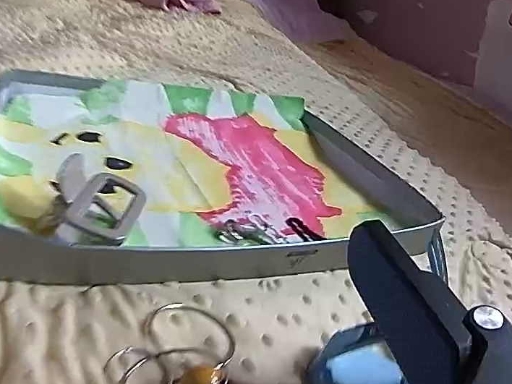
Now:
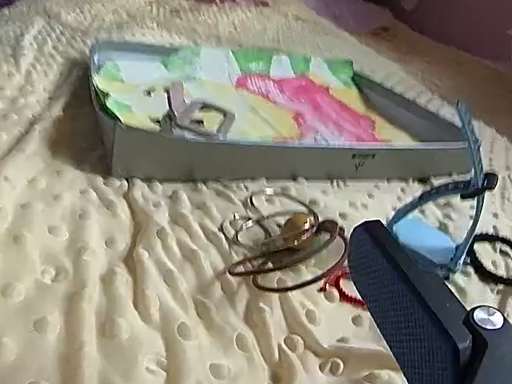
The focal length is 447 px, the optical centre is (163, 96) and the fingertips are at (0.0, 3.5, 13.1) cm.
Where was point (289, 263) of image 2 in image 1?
out of view
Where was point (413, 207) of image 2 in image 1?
[355, 341]
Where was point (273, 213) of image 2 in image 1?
[177, 347]
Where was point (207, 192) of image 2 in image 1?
[99, 307]
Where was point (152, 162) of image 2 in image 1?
[32, 266]
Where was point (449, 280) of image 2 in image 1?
out of view
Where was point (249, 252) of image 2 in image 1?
out of view
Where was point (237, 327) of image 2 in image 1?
out of view
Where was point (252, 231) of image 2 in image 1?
[145, 373]
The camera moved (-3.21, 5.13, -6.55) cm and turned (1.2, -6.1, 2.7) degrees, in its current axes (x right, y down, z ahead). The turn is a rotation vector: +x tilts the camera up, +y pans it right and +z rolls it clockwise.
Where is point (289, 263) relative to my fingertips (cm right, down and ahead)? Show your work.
Match in image 1: out of view, so can't triangulate
Depth ≈ 20.8 cm
Right of the camera ≈ 6.4 cm
Down from the camera ≈ 8.4 cm
Offset = (right, down, depth) − fingertips = (6.4, 8.4, 20.8) − (0.0, 3.5, 13.1) = (6.4, 4.9, 7.7) cm
Would the fingertips close on that exact spot? no
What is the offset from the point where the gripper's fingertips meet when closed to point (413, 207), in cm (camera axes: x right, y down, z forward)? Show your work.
Match in image 1: (355, 341)
Lens distortion: too large to triangulate
Depth ≈ 22.8 cm
Right of the camera ≈ 14.8 cm
Down from the camera ≈ 6.5 cm
Offset = (right, down, depth) − fingertips = (14.8, 6.5, 22.8) − (0.0, 3.5, 13.1) = (14.8, 3.0, 9.7) cm
Would the fingertips close on that exact spot? no
